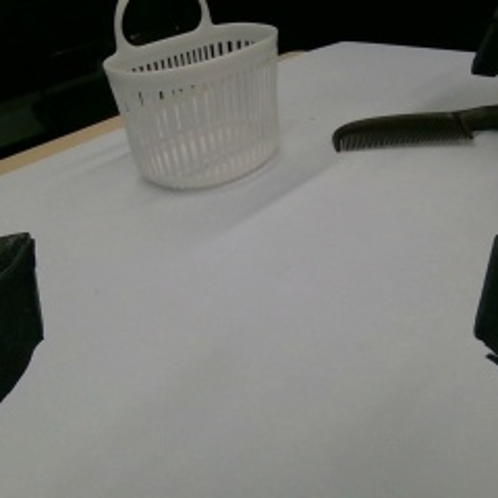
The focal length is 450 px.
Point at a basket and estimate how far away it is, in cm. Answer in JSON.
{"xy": [194, 81], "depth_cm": 30.0}
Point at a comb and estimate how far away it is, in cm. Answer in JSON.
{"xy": [420, 129], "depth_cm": 37.7}
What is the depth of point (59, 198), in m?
0.370
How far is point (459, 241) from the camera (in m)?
0.264
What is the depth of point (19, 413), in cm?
19.9
